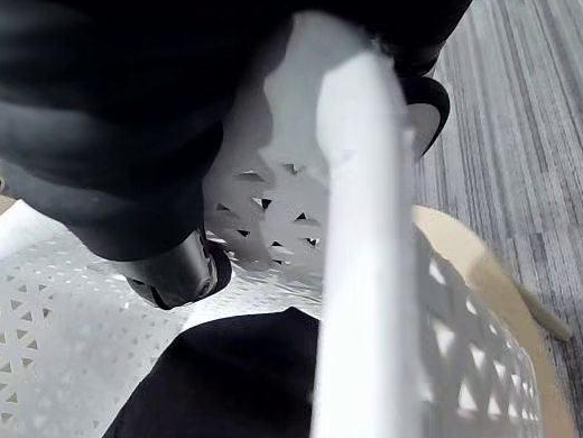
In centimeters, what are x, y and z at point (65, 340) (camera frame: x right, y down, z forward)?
(-14.0, 7.6, 20.4)

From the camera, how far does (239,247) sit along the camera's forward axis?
10.7cm

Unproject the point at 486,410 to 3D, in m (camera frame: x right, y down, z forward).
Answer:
(0.040, 0.040, 0.072)

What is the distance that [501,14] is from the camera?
0.77 m

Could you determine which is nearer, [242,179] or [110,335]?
[242,179]

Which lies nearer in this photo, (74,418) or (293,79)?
(293,79)

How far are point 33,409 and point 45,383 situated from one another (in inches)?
0.57

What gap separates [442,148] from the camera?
2.470 ft

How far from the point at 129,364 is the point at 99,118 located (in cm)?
23.5

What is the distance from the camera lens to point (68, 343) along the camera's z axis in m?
0.21

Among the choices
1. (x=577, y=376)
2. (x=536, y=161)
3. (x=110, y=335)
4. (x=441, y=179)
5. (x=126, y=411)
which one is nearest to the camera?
(x=126, y=411)

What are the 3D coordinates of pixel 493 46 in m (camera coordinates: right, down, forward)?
(0.446, -0.381, 0.759)

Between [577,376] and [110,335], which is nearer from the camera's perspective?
[110,335]

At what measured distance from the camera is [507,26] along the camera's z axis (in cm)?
75.3

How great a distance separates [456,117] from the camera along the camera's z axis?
29.78 inches

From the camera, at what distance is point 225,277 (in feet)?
0.38

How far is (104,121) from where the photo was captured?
0.150 ft

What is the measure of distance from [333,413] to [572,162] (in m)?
0.70

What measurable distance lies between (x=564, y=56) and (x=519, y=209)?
12.32 inches

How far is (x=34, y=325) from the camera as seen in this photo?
190 mm

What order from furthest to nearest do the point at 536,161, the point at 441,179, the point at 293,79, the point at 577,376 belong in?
the point at 441,179, the point at 536,161, the point at 577,376, the point at 293,79

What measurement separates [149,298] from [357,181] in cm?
7.5

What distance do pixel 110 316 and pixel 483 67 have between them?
858 mm
